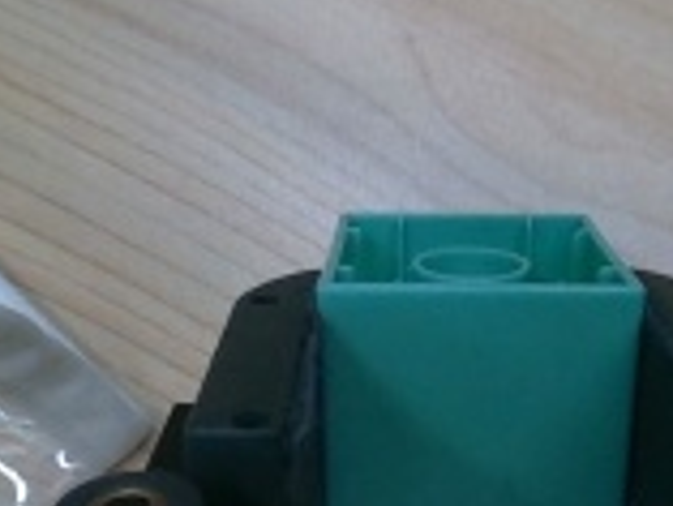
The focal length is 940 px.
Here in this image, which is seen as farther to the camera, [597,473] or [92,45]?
[92,45]

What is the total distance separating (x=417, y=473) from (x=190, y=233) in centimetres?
7.3

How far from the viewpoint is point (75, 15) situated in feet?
0.566

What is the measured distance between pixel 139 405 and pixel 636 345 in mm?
76

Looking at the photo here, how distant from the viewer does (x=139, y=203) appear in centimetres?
15.1

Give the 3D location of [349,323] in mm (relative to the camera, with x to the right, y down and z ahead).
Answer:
(1, 6, 84)

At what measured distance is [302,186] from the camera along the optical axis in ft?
0.486

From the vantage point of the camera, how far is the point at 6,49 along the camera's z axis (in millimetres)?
171

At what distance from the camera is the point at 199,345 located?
0.137 meters

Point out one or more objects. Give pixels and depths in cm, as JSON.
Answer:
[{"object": "teal block", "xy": [473, 388], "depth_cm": 8.3}]

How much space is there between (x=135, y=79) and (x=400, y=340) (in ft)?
0.318

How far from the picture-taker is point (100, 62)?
0.545 ft

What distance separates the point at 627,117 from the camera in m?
0.146

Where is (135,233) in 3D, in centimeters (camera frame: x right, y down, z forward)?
(-3.1, -0.3, 14.8)

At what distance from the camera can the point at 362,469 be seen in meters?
0.085

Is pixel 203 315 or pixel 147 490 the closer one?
pixel 147 490

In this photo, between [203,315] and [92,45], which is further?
[92,45]
